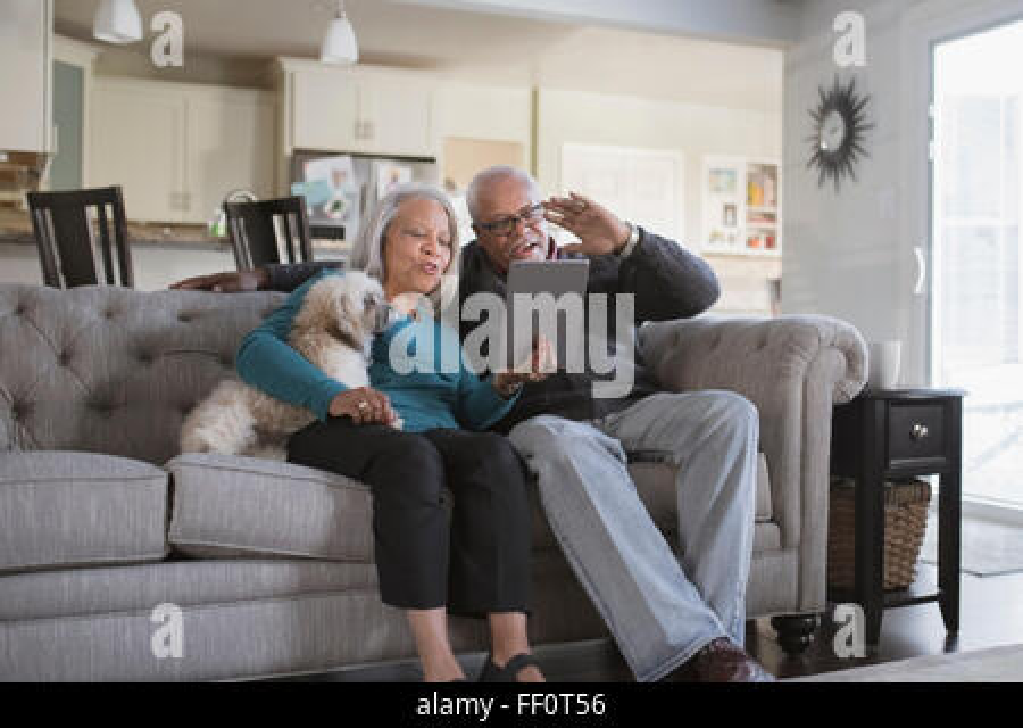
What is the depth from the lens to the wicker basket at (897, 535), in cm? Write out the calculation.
Opposite edges: (888, 481), (888, 591)
Physical size across the view ≈ 24.8 cm
Size in pixels = 591 − 481 = 110 px
Focal length ≈ 1030 px
Depth = focal length × physical size ÷ size in pixels = 1030 × 24.8 ÷ 110 = 232.2 cm
